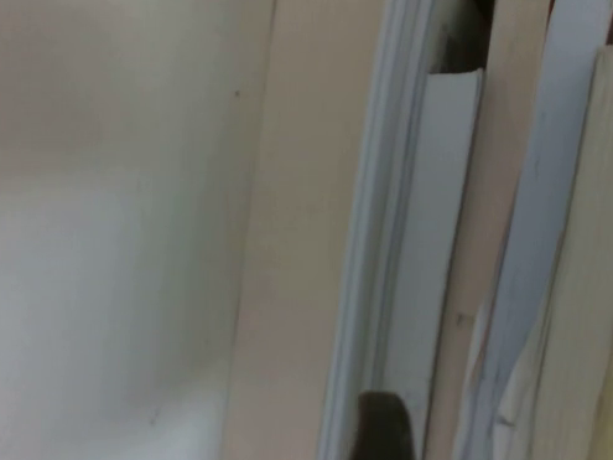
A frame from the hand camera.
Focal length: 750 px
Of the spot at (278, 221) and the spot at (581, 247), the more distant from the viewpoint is the spot at (278, 221).
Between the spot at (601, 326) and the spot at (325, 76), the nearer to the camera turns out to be the spot at (601, 326).
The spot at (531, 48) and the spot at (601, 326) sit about 72 millimetres from each other.
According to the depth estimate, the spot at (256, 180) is 230 millimetres from the camera.
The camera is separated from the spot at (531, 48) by 197 millimetres.
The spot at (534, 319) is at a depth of 189 millimetres.
